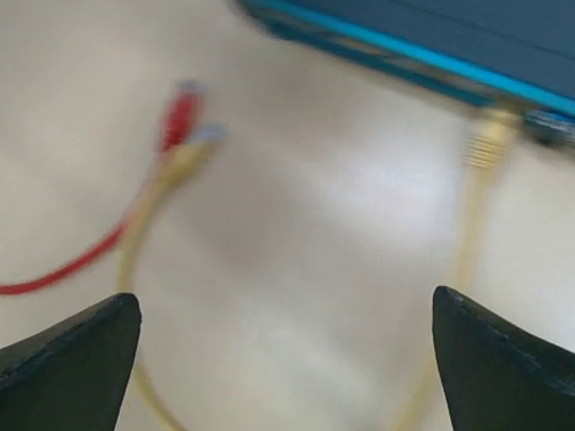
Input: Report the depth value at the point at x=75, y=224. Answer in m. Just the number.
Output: 0.323
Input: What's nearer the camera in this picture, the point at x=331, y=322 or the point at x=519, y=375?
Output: point at x=519, y=375
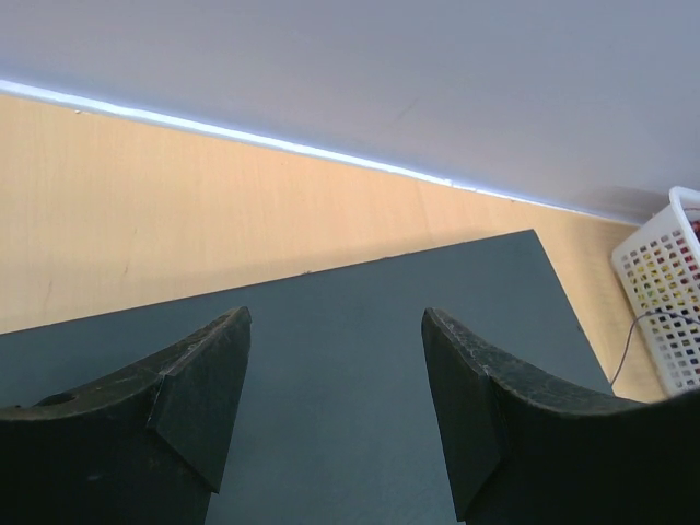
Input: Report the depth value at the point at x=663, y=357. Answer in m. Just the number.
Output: 0.488
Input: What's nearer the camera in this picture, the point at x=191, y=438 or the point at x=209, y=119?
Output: point at x=191, y=438
